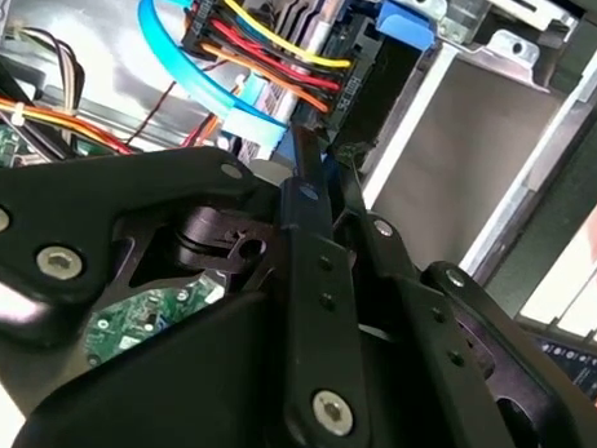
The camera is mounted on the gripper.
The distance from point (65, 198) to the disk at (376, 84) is 11.1 cm.
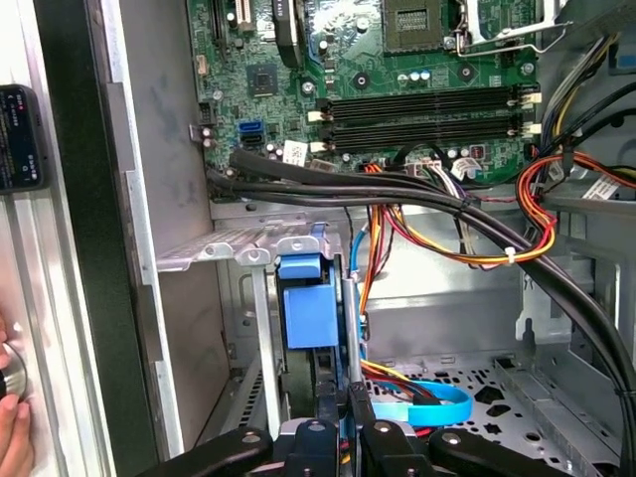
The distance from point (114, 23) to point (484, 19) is 24.5 cm.
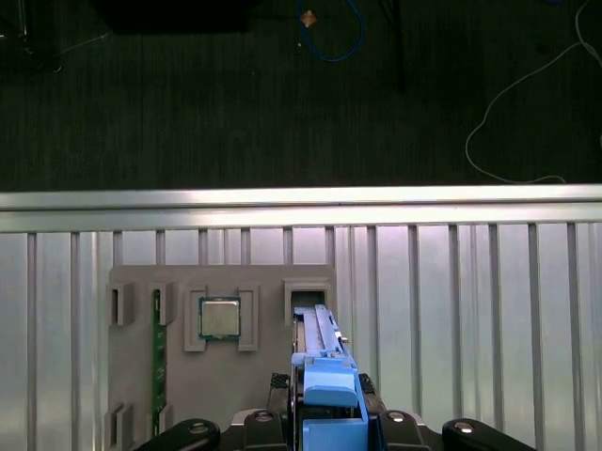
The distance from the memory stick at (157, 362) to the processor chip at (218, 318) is 6.3 cm.
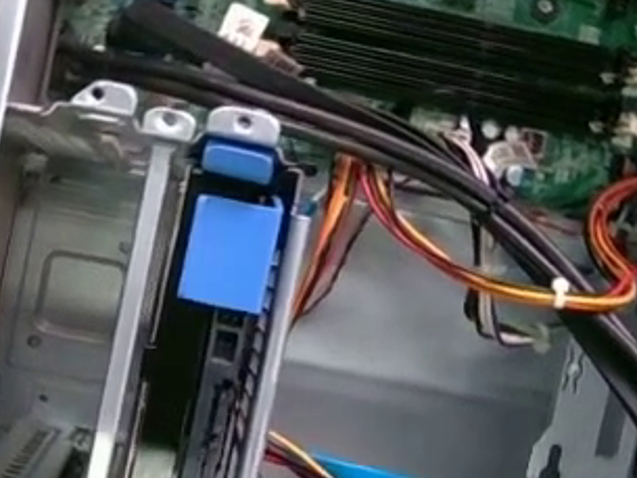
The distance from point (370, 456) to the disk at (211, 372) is 18.1 cm.
